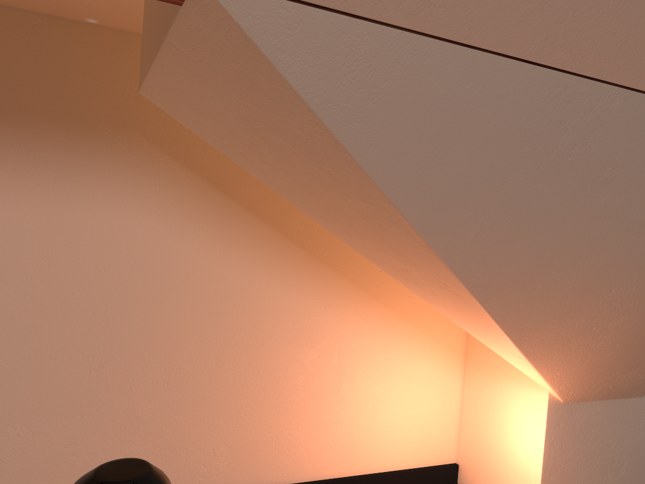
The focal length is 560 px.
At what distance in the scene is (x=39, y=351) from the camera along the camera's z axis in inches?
79.8

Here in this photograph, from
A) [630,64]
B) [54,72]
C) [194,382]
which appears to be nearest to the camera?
[630,64]

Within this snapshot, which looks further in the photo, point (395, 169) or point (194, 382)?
point (194, 382)

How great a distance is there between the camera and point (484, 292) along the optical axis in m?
1.66

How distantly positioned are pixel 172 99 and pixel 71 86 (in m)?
0.77

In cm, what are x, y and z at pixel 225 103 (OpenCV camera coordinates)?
(-23, -38, 131)

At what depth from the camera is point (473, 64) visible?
1132mm

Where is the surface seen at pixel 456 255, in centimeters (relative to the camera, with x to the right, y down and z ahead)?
(36, -2, 151)

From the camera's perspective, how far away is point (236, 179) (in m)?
2.29

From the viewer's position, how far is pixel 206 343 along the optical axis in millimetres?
2280

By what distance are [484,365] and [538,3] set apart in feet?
6.45

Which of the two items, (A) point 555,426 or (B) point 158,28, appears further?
(A) point 555,426

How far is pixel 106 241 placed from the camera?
209 cm

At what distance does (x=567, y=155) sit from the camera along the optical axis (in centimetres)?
137

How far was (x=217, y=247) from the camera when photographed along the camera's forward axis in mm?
2268

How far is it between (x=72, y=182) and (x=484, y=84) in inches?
60.0

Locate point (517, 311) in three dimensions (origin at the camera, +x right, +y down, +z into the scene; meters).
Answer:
(0.62, 0.15, 1.78)

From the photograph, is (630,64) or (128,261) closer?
(630,64)

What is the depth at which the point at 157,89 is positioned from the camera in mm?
1484

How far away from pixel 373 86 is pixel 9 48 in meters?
1.52

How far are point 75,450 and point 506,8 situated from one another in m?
2.04

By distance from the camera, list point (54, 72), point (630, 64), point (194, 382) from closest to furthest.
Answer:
1. point (630, 64)
2. point (54, 72)
3. point (194, 382)

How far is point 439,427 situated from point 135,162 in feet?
6.25
